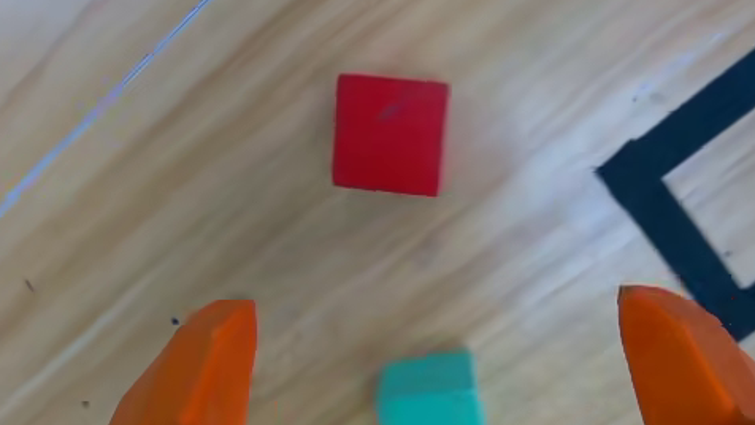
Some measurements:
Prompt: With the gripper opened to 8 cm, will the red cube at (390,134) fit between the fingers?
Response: Yes

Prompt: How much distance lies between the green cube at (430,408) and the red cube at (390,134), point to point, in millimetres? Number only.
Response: 109

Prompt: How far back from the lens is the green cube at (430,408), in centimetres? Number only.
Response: 25.1

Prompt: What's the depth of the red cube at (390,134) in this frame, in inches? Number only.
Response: 8.7

